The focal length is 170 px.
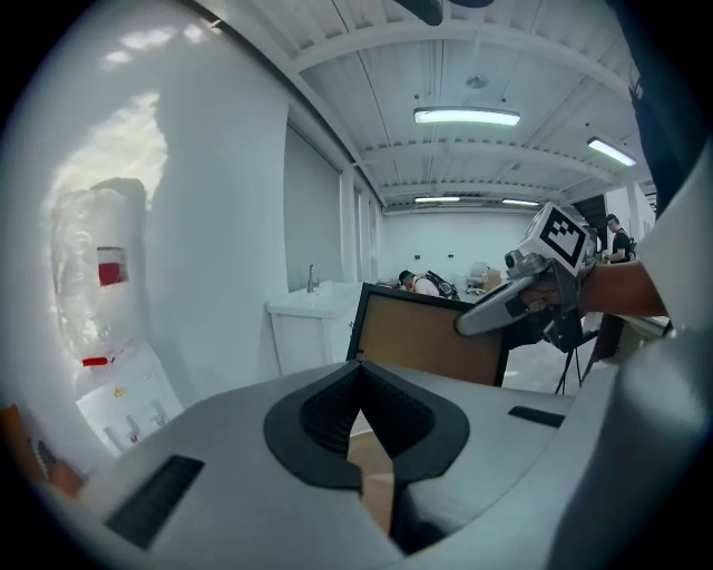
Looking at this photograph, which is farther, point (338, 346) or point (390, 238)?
point (390, 238)

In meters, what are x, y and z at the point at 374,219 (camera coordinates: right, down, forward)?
(0.484, -1.695, 4.297)

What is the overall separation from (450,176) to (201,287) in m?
4.59

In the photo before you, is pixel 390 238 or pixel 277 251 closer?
pixel 277 251

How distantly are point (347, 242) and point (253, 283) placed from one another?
2.00 meters

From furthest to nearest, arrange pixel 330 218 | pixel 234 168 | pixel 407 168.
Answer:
pixel 407 168 → pixel 330 218 → pixel 234 168

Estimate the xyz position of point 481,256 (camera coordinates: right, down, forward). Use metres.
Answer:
(3.891, -0.836, 4.502)

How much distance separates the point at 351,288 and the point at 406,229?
160.27 inches

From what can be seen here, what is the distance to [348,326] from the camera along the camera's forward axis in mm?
1276

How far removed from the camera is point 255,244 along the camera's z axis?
98.7 centimetres

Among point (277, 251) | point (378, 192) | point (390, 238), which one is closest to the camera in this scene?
point (277, 251)

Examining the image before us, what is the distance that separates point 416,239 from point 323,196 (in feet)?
12.15

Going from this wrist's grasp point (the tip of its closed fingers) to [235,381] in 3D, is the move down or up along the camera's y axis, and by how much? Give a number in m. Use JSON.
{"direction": "down", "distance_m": 0.539}

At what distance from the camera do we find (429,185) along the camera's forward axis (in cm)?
368.7

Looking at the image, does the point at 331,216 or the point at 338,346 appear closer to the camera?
the point at 338,346

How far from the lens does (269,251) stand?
110.0 centimetres

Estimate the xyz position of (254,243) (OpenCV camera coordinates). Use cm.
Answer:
(-66.1, -26.1, 97.8)

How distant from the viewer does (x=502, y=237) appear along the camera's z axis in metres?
4.20

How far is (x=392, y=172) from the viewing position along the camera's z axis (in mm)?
3203

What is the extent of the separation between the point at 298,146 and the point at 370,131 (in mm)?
1200

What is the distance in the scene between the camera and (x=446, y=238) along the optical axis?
4752 mm

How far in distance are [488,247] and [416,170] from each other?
132.90 inches

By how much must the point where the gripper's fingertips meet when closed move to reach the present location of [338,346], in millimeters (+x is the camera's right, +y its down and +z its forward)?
(-134, 378, 988)

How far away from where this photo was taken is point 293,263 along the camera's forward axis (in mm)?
1565

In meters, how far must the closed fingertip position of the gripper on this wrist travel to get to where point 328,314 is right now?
0.89

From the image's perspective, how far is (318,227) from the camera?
6.552 feet

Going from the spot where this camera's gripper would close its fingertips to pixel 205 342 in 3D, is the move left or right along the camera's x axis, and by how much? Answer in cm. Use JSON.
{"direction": "left", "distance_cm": 77.9}
